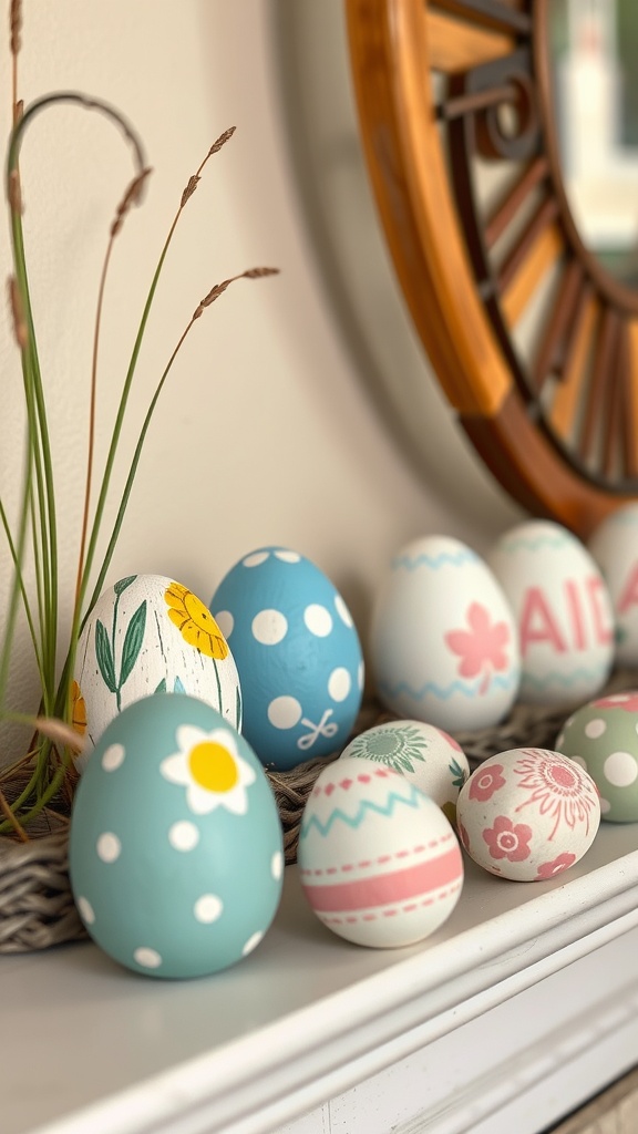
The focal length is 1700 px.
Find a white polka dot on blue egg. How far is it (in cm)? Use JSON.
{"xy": [289, 656], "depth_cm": 58.3}
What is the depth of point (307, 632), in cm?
58.8
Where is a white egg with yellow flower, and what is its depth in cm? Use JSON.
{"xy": [150, 655], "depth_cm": 51.8}
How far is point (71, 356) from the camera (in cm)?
60.2
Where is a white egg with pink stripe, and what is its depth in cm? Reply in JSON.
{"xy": [377, 856], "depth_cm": 46.3}
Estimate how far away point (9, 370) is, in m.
0.58
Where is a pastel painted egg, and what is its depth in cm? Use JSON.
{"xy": [174, 841], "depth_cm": 44.7}
